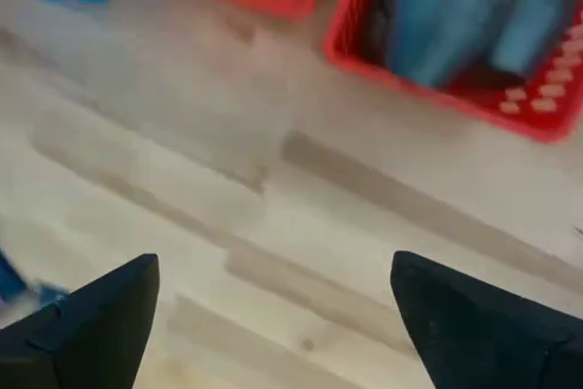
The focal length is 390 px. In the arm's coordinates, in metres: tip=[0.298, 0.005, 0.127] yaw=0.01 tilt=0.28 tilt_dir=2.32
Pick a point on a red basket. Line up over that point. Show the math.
Red basket: pixel (537, 109)
Spot straight below the gripper: (308, 207)
Error right in the image ≈ 0.109 m
Error up in the image ≈ 0.055 m
Image right, in the arm's axes = (cos(yaw), sin(yaw)) = (cos(0.01), sin(0.01)) = (1.000, 0.010)
Image up, in the arm's axes = (-sin(yaw), cos(yaw)) = (-0.010, 1.000)
Move = error right × image right + error up × image up = 0.109 × (1.000, 0.010) + 0.055 × (-0.010, 1.000) = (0.108, 0.056) m
New position = tip + move = (0.298, 0.005) + (0.108, 0.056) = (0.406, 0.061) m
Distance to move = √(0.108² + 0.056²) = 0.122 m
Lined up already (within 0.02 m)? 0.122 ≥ 0.02, so no
